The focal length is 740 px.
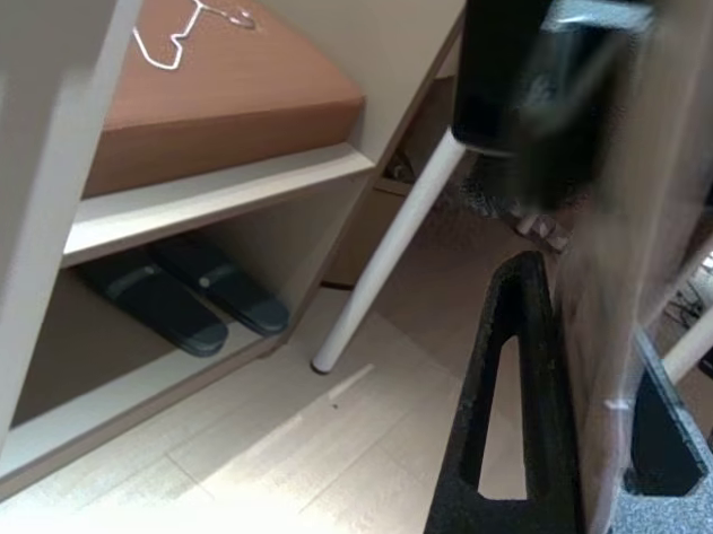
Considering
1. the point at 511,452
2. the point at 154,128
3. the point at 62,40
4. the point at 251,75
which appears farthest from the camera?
the point at 511,452

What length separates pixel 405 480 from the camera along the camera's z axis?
1247mm

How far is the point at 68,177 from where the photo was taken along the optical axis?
0.51 metres

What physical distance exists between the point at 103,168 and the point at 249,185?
20.6cm

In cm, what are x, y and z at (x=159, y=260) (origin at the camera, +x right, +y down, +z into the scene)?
(-31.9, -0.8, 130.8)

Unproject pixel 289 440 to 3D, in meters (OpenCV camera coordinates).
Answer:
(-0.103, 0.285, 1.222)

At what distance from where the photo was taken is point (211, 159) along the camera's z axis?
3.036 feet

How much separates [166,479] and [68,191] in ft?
2.23

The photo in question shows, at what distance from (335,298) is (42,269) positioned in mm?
1025

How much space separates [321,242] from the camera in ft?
4.10

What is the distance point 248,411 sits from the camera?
4.065ft

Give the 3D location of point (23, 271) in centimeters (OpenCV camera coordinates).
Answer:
(-22.0, 0.5, 54.1)

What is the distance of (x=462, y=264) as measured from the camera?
6.010 feet

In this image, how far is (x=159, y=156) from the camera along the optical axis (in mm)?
842

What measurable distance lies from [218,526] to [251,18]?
0.72m

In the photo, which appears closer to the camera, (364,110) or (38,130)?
(38,130)

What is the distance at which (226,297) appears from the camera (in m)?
1.28

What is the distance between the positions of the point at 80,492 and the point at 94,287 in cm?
32.2

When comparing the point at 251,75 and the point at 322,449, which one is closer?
the point at 251,75

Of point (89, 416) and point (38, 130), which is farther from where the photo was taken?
point (89, 416)

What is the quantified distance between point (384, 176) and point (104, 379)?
0.60 metres

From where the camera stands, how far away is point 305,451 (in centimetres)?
121.6

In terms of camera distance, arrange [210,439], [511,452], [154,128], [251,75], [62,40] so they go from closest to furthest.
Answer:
[62,40] < [154,128] < [251,75] < [210,439] < [511,452]
